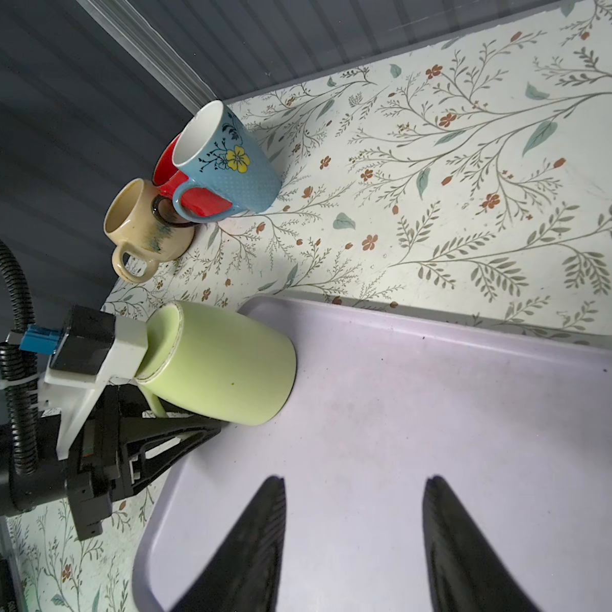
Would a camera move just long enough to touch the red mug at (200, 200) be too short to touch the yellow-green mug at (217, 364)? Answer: no
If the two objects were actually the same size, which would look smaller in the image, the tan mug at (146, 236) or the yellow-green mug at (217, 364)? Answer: the tan mug
